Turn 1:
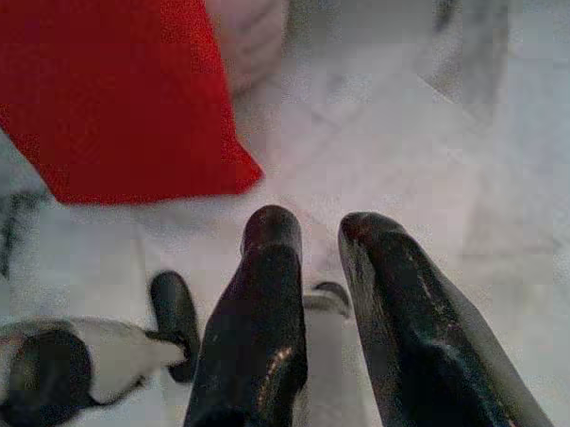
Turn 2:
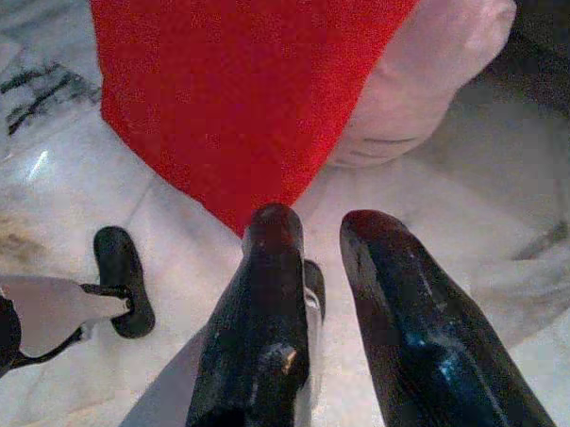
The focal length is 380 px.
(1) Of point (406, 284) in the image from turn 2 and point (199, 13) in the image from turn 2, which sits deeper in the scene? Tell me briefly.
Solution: The more distant is point (199, 13) in the image from turn 2.
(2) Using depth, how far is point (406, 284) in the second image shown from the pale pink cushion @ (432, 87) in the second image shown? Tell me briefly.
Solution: Roughly 15.0 inches in a straight line.
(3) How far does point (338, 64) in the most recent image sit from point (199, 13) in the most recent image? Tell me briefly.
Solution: roughly 5.1 inches
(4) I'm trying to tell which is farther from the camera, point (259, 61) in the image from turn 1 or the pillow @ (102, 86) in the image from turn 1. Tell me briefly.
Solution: Point (259, 61) in the image from turn 1 is further away.
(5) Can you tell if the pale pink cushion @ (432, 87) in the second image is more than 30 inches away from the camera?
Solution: no
